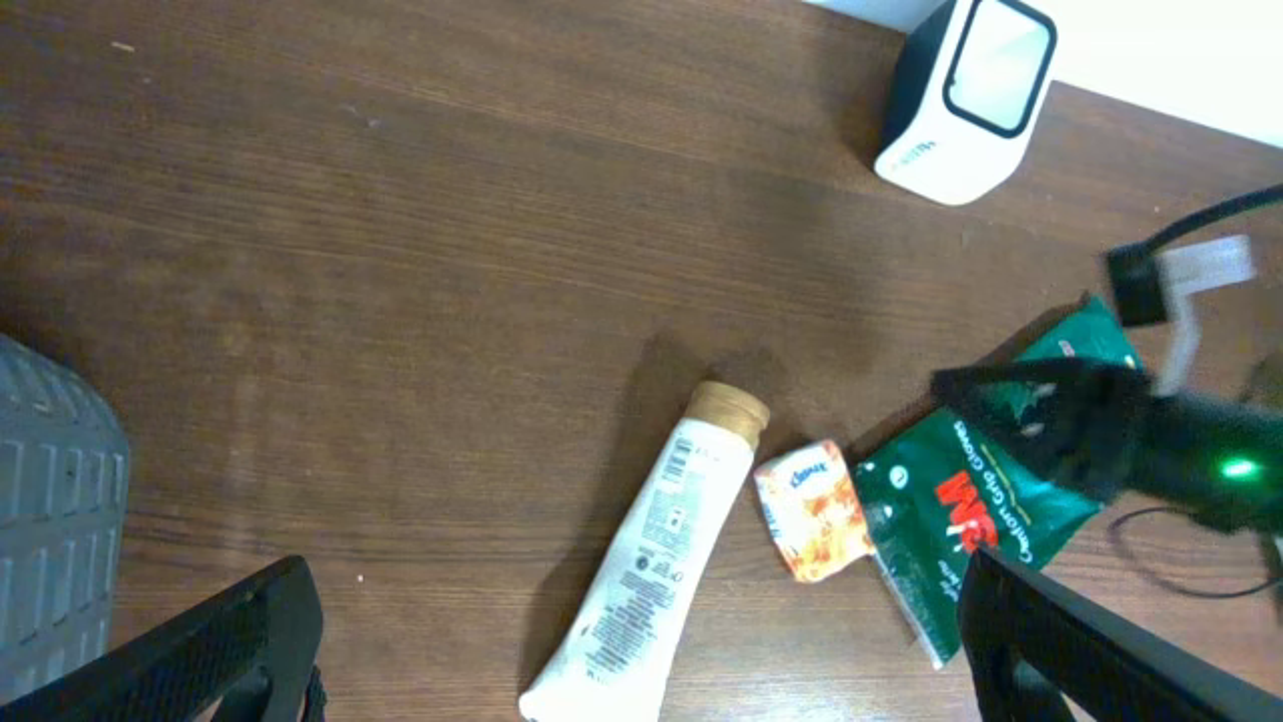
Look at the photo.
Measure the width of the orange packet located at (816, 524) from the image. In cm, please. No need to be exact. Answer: 5 centimetres
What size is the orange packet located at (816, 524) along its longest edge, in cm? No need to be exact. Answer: 8 centimetres
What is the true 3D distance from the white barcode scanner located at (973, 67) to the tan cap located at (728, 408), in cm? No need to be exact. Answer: 29 centimetres
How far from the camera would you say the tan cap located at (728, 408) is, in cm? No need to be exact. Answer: 37 centimetres
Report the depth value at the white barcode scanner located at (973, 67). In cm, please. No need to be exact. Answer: 43 centimetres
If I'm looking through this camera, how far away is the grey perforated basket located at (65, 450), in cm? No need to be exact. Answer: 22 centimetres
